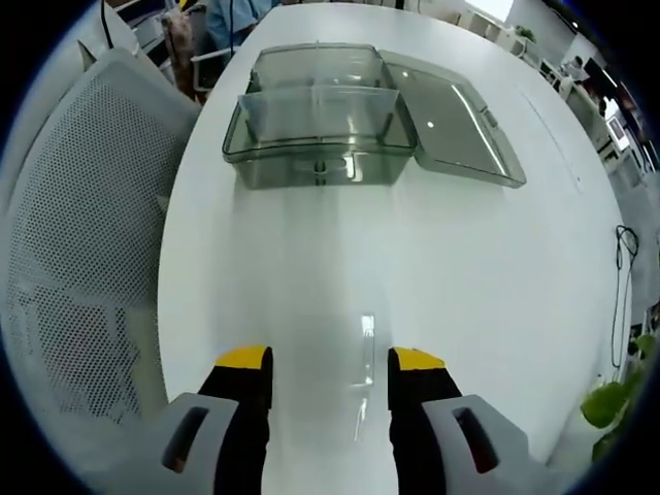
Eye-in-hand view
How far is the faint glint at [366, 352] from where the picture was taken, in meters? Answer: 0.124 m.
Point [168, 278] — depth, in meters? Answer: 0.133 m.
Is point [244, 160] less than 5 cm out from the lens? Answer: No.
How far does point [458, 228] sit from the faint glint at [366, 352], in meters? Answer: 0.111 m.
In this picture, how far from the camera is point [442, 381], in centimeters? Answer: 6.8 cm.
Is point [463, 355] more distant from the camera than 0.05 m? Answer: Yes.
